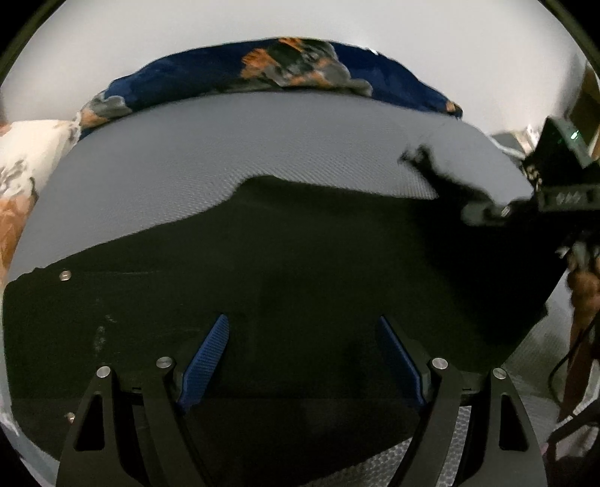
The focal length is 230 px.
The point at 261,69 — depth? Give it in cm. Around 34.7 cm.
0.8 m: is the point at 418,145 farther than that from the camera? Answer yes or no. No.
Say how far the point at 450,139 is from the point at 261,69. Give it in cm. Around 43.7 cm.
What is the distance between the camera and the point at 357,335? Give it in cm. Around 14.1 cm.
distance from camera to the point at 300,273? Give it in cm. Around 16.3 cm.
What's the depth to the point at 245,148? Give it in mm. Around 268 mm.
